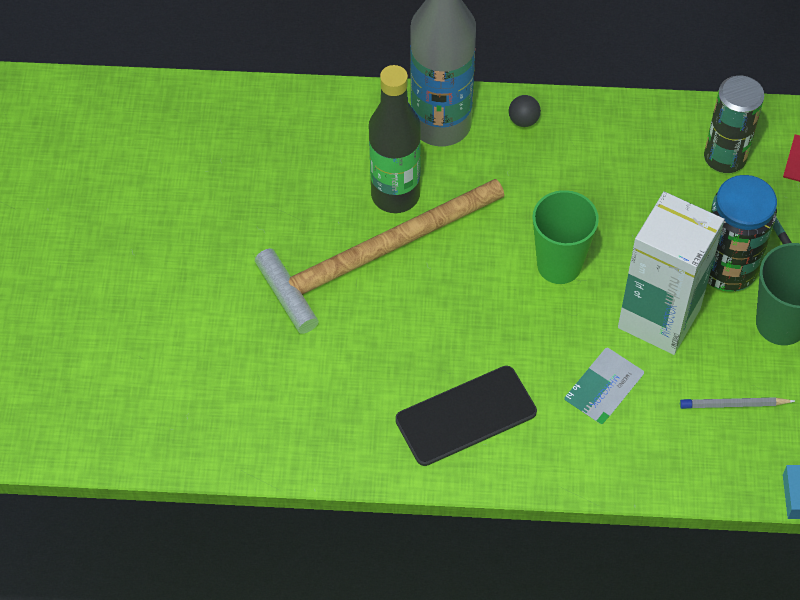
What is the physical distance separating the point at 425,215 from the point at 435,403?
0.244m

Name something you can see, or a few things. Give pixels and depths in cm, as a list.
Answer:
- phone (465, 415): 205.0 cm
- card (604, 385): 207.7 cm

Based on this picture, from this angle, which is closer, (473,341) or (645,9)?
(473,341)

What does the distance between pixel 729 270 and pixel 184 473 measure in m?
0.663

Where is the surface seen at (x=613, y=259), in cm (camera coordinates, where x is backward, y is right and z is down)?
(-216.4, 25.4, -4.8)

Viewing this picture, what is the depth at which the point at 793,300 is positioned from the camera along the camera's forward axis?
2.120 m

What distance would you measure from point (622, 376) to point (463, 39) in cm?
42.7

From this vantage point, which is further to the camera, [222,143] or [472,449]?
[222,143]

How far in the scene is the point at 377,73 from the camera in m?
3.177

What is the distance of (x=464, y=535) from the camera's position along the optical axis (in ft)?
8.962

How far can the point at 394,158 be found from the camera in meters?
2.100

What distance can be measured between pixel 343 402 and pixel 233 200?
1.014 feet

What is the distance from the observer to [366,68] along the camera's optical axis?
10.441 feet

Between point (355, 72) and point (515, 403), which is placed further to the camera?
point (355, 72)

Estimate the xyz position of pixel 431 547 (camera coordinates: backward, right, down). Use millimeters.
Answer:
(-2722, 47, 370)

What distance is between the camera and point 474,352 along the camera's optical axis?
82.70 inches

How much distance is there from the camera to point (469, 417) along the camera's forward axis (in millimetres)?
2049

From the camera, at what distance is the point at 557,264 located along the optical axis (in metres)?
2.099
